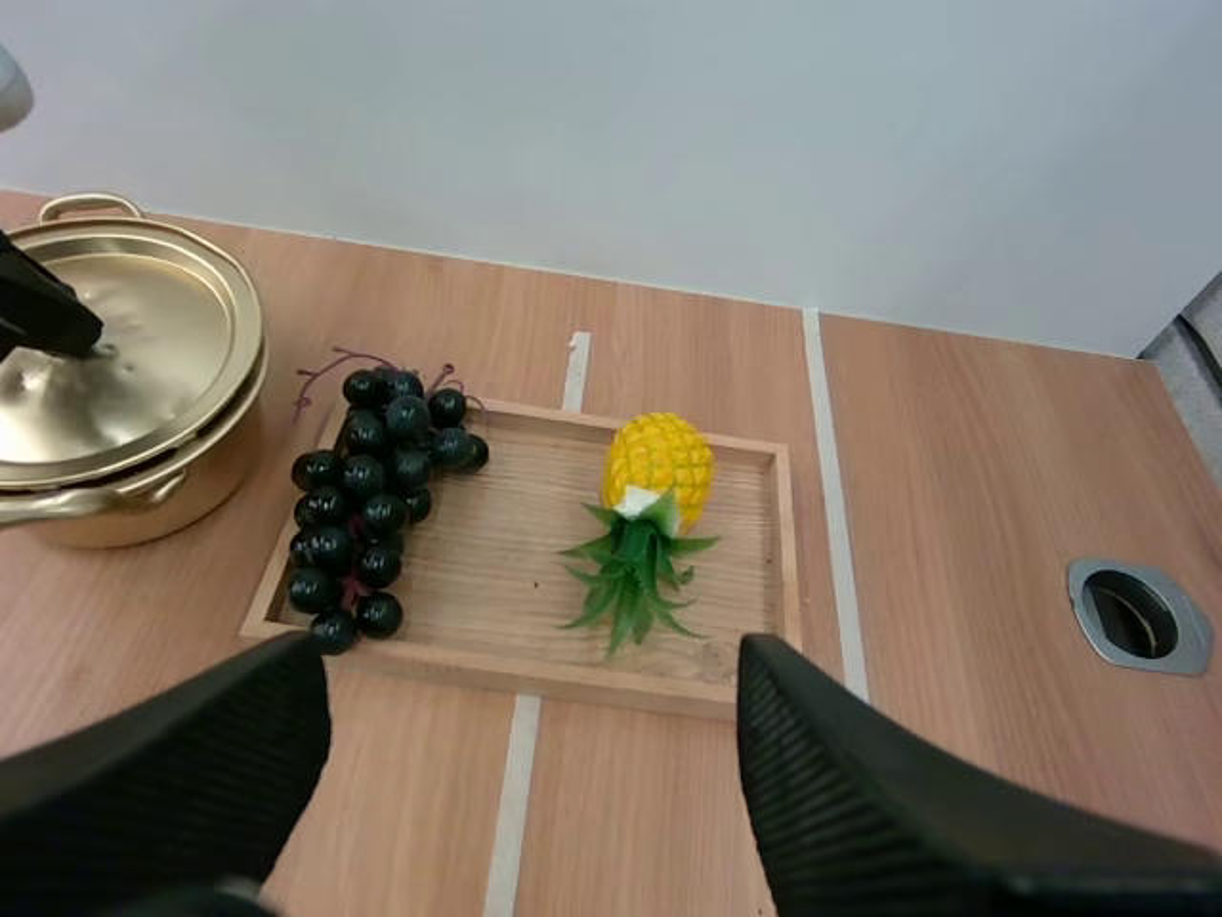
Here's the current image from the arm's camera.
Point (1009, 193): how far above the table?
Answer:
Its height is 11.3 cm.
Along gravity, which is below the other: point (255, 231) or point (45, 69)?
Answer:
It's point (255, 231).
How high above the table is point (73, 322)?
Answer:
It's 9.7 cm up.
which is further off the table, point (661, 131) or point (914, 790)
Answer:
Point (914, 790) is higher.
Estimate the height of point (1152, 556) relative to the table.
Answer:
It's 0.0 cm up.
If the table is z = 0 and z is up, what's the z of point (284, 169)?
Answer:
It's 5.2 cm up.
